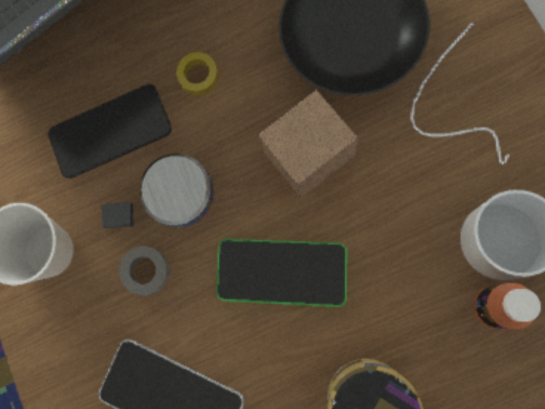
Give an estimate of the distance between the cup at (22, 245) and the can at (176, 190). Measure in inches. 8 inches
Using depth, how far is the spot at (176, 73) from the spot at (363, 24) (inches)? 9 inches
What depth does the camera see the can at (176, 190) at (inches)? 33 inches
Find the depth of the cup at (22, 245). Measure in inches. 34 inches
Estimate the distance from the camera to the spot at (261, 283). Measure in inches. 33 inches
